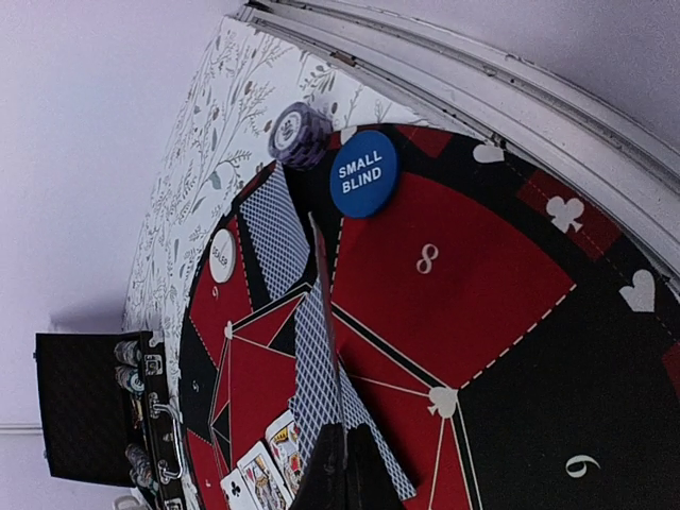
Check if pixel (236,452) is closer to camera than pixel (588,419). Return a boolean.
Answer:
False
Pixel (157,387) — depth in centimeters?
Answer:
Close to 41.8 centimetres.
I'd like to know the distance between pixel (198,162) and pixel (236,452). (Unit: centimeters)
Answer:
That's roughly 31.3 centimetres.
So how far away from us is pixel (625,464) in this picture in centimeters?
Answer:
Estimated at 8.6 centimetres.
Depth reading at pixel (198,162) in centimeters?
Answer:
It's 39.3 centimetres away.
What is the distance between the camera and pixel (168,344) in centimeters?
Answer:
Estimated at 42.7 centimetres.
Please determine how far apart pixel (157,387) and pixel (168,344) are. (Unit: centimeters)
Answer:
Approximately 6.2 centimetres.
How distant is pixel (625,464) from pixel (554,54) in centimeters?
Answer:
About 18.9 centimetres apart.
